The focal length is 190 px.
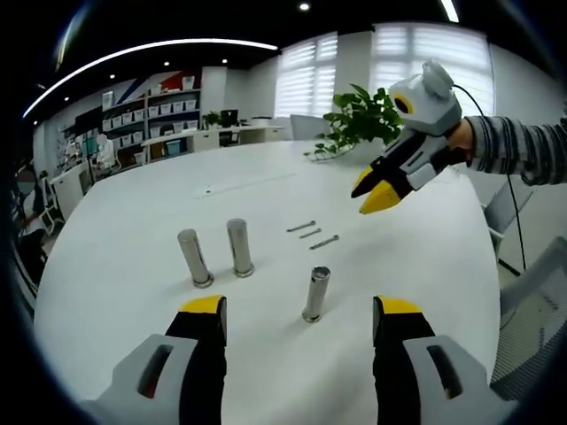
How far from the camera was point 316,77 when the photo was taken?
2770 millimetres

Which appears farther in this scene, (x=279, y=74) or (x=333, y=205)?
(x=279, y=74)

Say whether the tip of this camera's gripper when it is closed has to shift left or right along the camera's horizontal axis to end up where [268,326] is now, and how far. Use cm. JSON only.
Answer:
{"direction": "left", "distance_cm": 2.8}

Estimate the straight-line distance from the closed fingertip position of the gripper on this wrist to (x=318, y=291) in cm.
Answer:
2.5

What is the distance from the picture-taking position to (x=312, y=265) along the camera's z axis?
22.5 cm

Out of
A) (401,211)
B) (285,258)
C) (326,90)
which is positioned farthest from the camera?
(326,90)

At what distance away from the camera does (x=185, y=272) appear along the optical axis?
193 mm

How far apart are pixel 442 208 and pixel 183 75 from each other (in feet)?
19.209

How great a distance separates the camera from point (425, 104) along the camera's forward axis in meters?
0.126

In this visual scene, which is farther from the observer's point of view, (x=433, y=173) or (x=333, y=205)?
(x=333, y=205)

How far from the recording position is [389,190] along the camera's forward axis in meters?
0.185

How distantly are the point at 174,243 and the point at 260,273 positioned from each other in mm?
145

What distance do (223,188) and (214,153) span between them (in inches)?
19.40

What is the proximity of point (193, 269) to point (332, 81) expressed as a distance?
3444 millimetres

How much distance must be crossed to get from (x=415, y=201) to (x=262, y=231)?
0.418m

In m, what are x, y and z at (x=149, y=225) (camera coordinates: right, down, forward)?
(-0.268, 0.016, 0.267)

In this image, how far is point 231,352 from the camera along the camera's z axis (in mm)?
121

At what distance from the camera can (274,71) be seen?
11.705ft

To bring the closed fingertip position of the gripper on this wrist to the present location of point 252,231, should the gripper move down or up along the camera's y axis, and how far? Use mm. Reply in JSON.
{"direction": "up", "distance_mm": 36}

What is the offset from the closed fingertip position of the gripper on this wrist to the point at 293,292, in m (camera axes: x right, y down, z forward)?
(-0.005, 0.022, 0.072)

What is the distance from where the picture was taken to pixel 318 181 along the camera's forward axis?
501 millimetres

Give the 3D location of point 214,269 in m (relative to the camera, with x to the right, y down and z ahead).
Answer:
(-0.096, 0.063, 0.204)

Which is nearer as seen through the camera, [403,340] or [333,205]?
[403,340]

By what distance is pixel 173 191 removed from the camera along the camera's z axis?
399 millimetres

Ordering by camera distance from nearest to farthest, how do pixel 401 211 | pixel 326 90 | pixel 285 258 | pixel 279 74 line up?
pixel 285 258
pixel 401 211
pixel 326 90
pixel 279 74

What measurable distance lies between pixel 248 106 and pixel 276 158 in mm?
5154

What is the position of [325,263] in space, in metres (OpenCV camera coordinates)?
(0.038, 0.059, 0.229)
